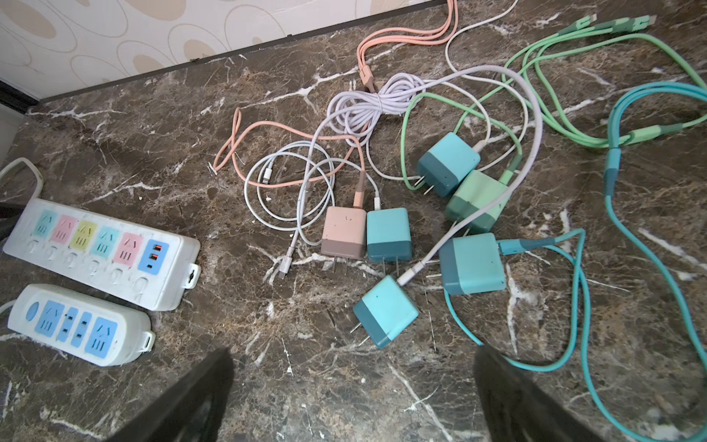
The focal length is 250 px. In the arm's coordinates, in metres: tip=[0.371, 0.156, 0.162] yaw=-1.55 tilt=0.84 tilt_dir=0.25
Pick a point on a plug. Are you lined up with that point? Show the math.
Plug: pixel (384, 310)
Spot straight below the gripper: (387, 333)
Gap right in the image ≈ -0.002 m
Gap up in the image ≈ 0.017 m
Image right, in the arm's axes = (cos(yaw), sin(yaw)) = (cos(-1.55), sin(-1.55)) = (0.021, -1.000)
Image up, in the arm's axes = (-sin(yaw), cos(yaw)) = (1.000, 0.021)
Move = gap right × image right + gap up × image up = -0.002 × (0.021, -1.000) + 0.017 × (1.000, 0.021) = (0.017, 0.002) m
Goal = tip + move = (0.371, 0.156) + (0.017, 0.002) = (0.388, 0.158) m
Length of the move = √(0.017² + 0.002²) = 0.017 m
Lined up (within 0.02 m)? 0.017 < 0.02, so yes
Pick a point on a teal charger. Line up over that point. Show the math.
Teal charger: pixel (389, 240)
Spot straight below the gripper: (387, 333)
Gap right in the image ≈ 0.006 m
Gap up in the image ≈ 0.075 m
Image right, in the arm's axes = (cos(yaw), sin(yaw)) = (cos(-1.55), sin(-1.55)) = (0.021, -1.000)
Image up, in the arm's axes = (-sin(yaw), cos(yaw)) = (1.000, 0.021)
Move = gap right × image right + gap up × image up = 0.006 × (0.021, -1.000) + 0.075 × (1.000, 0.021) = (0.075, -0.004) m
Goal = tip + move = (0.371, 0.156) + (0.075, -0.004) = (0.446, 0.152) m
Length of the move = √(0.075² + (-0.004)²) = 0.075 m
Lined up before the move (within 0.02 m)? 0.075 ≥ 0.02, so no
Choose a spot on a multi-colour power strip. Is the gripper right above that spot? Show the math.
Multi-colour power strip: pixel (131, 260)
Spot straight below the gripper: (387, 333)
Gap right in the image ≈ -0.295 m
Gap up in the image ≈ 0.072 m
Image right, in the arm's axes = (cos(yaw), sin(yaw)) = (cos(-1.55), sin(-1.55)) = (0.021, -1.000)
Image up, in the arm's axes = (-sin(yaw), cos(yaw)) = (1.000, 0.021)
Move = gap right × image right + gap up × image up = -0.295 × (0.021, -1.000) + 0.072 × (1.000, 0.021) = (0.066, 0.297) m
Goal = tip + move = (0.371, 0.156) + (0.066, 0.297) = (0.437, 0.453) m
Length of the move = √(0.066² + 0.297²) = 0.304 m
Lined up (within 0.02 m)? 0.304 ≥ 0.02, so no
